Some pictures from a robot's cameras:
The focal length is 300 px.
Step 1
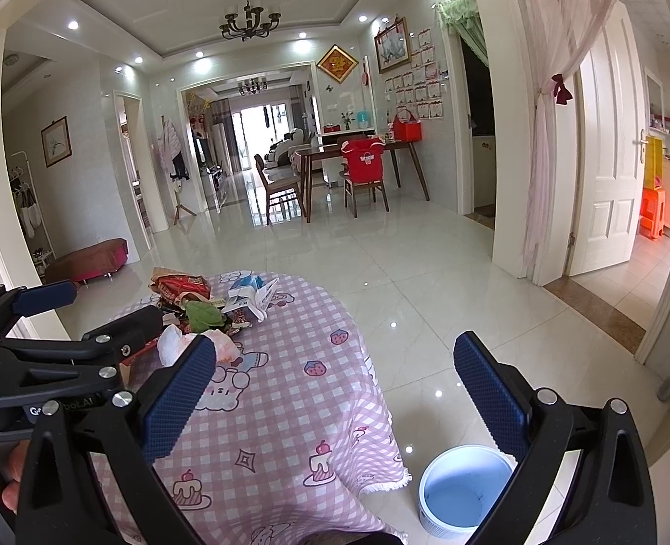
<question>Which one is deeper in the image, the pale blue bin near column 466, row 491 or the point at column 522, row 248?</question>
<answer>The point at column 522, row 248.</answer>
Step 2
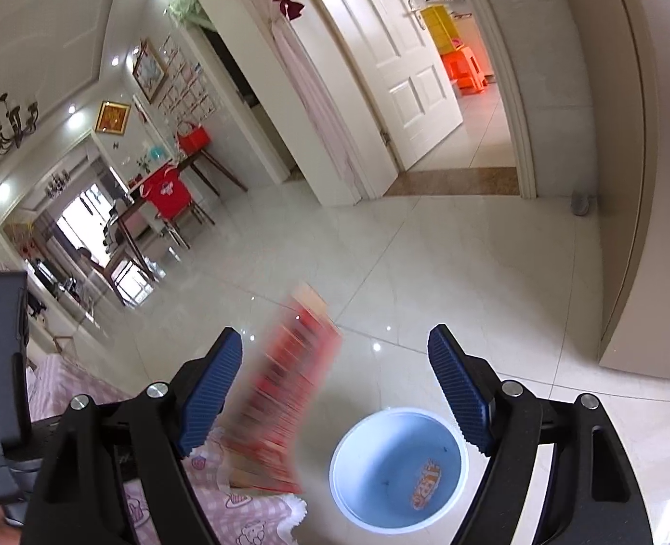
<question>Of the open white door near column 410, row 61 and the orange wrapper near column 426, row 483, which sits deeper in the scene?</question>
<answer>The open white door.</answer>
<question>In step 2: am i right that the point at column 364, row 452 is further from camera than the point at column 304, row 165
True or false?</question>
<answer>False.</answer>
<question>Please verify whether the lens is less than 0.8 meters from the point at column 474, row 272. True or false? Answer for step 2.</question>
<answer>False.</answer>
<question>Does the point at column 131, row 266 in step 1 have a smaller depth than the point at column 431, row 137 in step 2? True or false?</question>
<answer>False.</answer>
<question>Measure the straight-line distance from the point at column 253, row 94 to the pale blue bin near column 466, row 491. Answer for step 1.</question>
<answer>5.99 meters.</answer>
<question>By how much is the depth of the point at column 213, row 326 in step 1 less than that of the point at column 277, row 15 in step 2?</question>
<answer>0.57 meters.</answer>
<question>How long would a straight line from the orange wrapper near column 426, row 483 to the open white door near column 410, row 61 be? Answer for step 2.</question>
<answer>2.13 meters.</answer>
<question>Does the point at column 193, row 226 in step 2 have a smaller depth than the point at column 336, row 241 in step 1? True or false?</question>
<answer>False.</answer>
